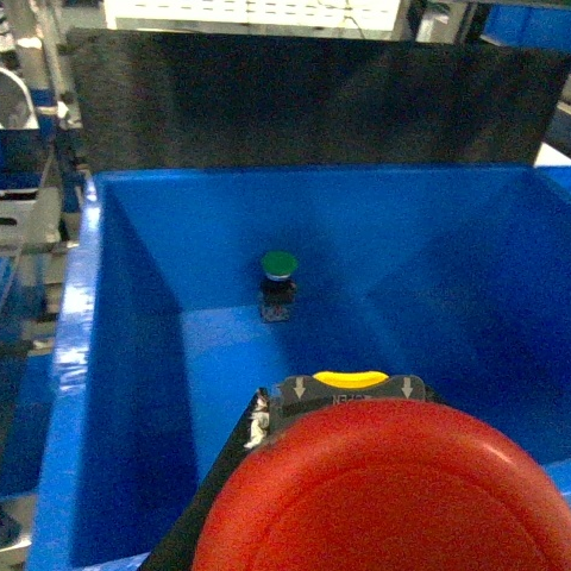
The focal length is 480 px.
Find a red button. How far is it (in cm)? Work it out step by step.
Position in the image: (384, 506)
Endpoints: (225, 484), (553, 484)
Size in pixels = 553 - 225 = 328 px
True size ~ 4.6 cm
Depth = focal length * true size / size in pixels = 480 * 4.6 / 328 = 6.7 cm
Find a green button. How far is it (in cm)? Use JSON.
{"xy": [278, 271], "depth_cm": 49.1}
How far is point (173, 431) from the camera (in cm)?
42.4
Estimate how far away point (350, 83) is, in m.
0.44
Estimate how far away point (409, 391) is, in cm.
9.2
